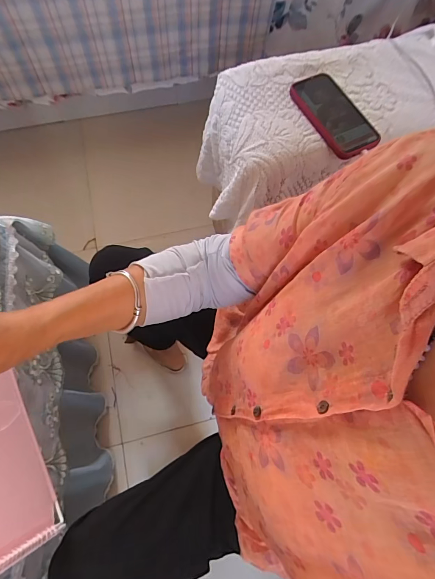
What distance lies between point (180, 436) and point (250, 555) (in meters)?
0.525

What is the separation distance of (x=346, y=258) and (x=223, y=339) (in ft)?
1.072

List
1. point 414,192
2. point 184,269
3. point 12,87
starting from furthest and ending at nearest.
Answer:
1. point 12,87
2. point 184,269
3. point 414,192

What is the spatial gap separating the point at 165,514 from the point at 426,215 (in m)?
0.487

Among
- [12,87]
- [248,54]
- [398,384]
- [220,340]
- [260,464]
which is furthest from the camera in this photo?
[248,54]

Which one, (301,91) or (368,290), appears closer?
(368,290)

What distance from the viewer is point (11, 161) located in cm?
137.4

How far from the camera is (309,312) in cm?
25.8

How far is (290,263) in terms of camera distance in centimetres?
28.2

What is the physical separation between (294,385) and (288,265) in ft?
0.331

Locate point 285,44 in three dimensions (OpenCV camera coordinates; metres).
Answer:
(0.214, -0.775, 1.033)

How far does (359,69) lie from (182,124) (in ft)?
2.961

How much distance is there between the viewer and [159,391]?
0.912 meters

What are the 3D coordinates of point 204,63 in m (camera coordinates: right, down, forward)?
(-0.038, -0.693, 1.001)

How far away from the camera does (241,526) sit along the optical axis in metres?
0.399

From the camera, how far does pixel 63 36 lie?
0.835m

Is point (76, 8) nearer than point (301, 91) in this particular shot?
No

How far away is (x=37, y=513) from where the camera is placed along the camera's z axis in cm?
41.6

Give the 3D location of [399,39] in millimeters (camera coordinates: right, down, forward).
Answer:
(357, -491, 643)

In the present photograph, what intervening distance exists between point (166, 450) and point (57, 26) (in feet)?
3.649

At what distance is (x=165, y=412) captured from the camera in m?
0.898

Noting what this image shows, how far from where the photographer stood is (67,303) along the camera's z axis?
29.7cm

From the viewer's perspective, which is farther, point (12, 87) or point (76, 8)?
point (12, 87)
